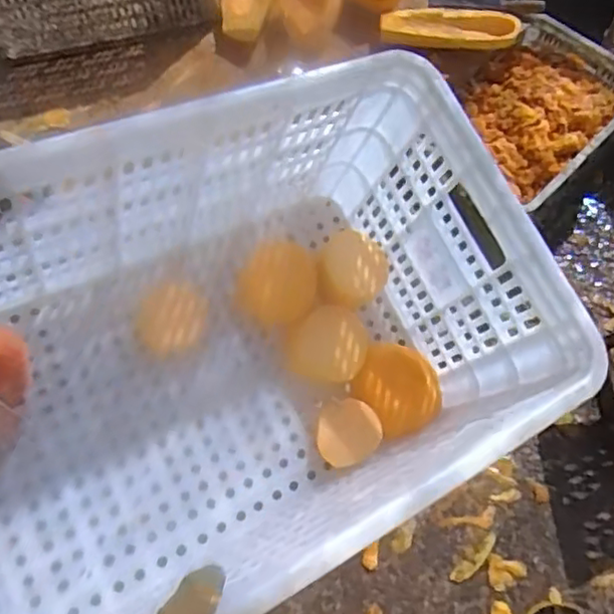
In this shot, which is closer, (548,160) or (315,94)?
(315,94)

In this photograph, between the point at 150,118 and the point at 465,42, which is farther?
the point at 465,42

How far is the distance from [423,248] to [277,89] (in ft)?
0.867

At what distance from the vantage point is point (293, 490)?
0.732 m

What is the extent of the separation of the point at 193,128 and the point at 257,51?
891mm

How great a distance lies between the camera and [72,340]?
702 millimetres

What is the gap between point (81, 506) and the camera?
2.222 ft

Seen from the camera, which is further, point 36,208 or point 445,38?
point 445,38

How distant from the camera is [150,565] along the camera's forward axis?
678mm

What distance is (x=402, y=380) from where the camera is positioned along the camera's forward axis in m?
0.738

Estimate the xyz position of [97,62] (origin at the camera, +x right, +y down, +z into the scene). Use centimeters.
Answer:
(-43.8, -51.4, 134.2)

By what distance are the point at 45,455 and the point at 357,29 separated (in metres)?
1.099

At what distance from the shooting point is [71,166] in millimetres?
507

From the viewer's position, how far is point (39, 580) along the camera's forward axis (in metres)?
0.653

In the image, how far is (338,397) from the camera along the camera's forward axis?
2.437 ft

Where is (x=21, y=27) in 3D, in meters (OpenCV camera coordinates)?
(-0.579, -0.569, 1.299)

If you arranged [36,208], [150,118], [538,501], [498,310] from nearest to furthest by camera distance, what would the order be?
[150,118] < [36,208] < [498,310] < [538,501]

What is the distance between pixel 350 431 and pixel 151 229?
30.7 cm

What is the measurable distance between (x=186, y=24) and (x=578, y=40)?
87.7 cm

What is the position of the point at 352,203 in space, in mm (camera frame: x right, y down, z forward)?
(58, -132, 812)

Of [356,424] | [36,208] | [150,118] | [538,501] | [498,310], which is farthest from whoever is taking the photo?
[538,501]

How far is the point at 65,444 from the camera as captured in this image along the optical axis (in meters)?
0.684

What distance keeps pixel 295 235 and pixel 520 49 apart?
949 millimetres
